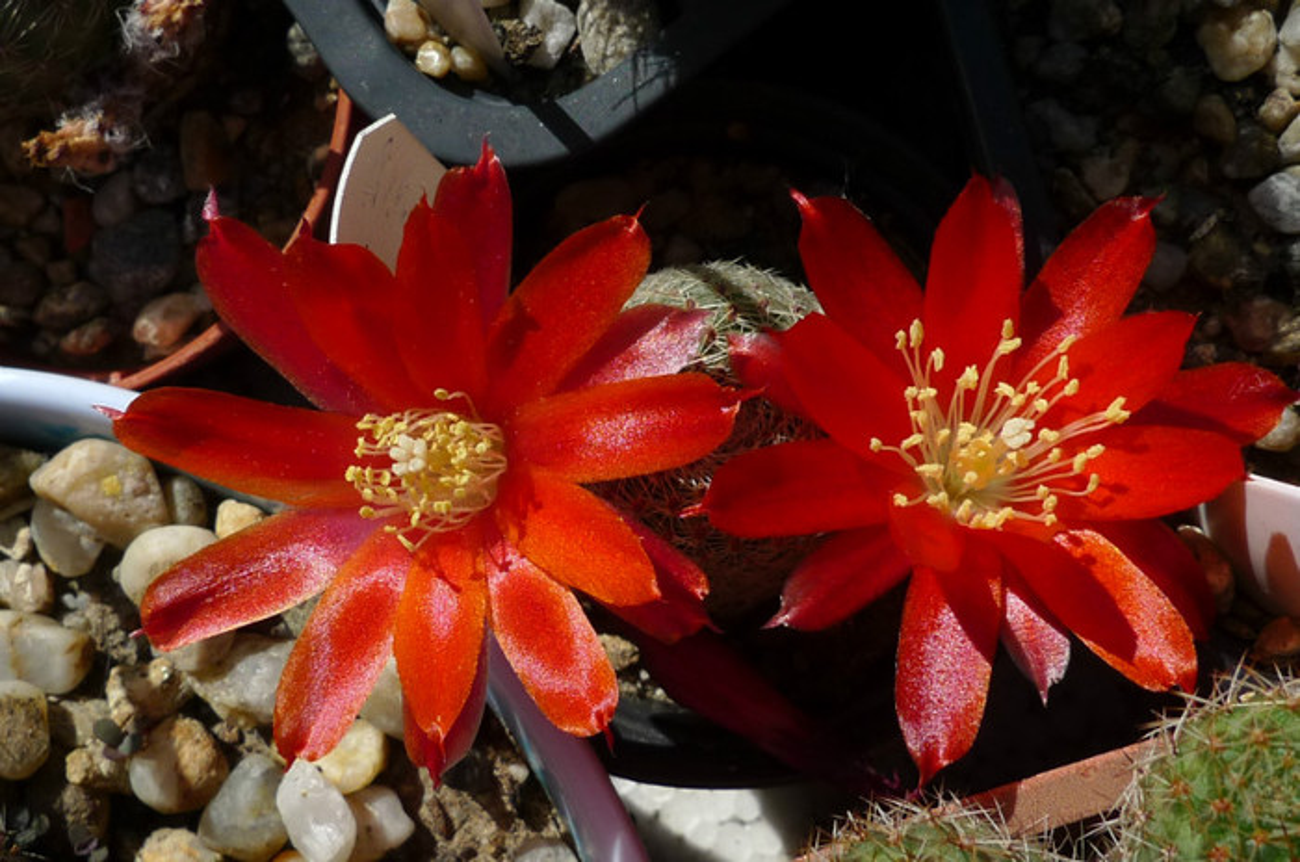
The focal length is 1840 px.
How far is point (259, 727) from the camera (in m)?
0.165
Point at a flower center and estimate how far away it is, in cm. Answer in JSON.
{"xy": [996, 437], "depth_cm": 13.8}
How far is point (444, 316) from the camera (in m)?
0.125
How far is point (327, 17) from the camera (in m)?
0.152
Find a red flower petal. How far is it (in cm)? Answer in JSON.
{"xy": [246, 444], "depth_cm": 12.7}
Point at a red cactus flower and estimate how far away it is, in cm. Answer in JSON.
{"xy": [437, 465], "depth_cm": 12.9}
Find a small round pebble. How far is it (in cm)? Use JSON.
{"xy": [104, 489], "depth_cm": 16.3}
